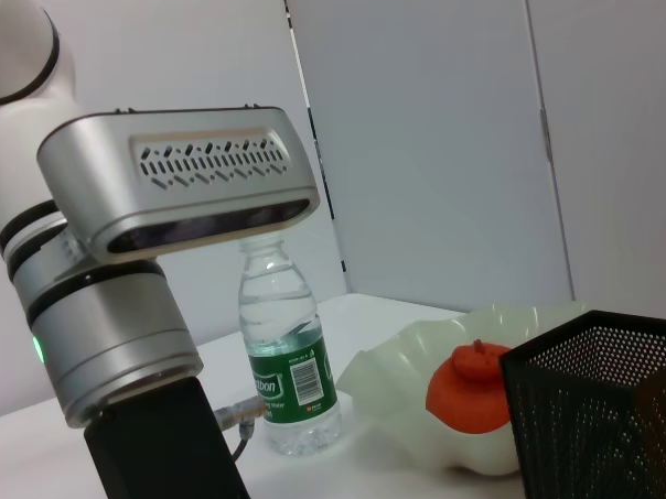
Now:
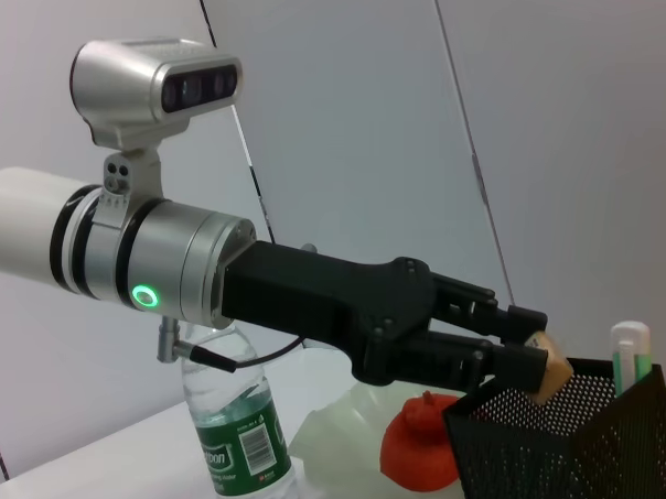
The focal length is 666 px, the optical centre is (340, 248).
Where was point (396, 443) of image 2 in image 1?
[444, 386]
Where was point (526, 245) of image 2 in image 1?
[588, 204]
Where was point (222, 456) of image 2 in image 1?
[272, 385]
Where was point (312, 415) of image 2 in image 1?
[360, 355]
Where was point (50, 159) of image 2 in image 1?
[116, 88]
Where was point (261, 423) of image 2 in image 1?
[312, 357]
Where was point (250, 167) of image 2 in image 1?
[308, 109]
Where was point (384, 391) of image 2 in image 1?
[432, 338]
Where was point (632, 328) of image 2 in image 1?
out of view
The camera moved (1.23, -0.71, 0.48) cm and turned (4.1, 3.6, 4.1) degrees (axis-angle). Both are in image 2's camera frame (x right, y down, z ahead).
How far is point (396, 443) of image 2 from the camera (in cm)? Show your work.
Same point in image 1: (444, 386)
Lens distortion: small
Without the rotation = (444, 386) rotated by (-4.1, -3.6, -4.1) degrees = (414, 429)
Disparity in x = 414 - 396 = 18 px
Pixels from centre = 414 - 340 = 74 px
Depth = (focal length × move right - pixels from centre × move ahead) / disparity = (666 × 1.23 - 74 × 0.48) / 18 = (819.18 - 35.52) / 18 = 783.66 / 18 = 43.5 cm
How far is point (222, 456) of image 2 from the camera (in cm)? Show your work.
Same point in image 1: (272, 385)
Lens distortion: small
Without the rotation = (272, 385) rotated by (-4.1, -3.6, -4.1) degrees = (240, 443)
Disparity in x = 240 - 222 = 18 px
Pixels from centre = 240 - 340 = -100 px
Depth = (focal length × move right - pixels from centre × move ahead) / disparity = (666 × 1.23 - (-100) × 0.48) / 18 = (819.18 - (-48)) / 18 = 867.18 / 18 = 48.2 cm
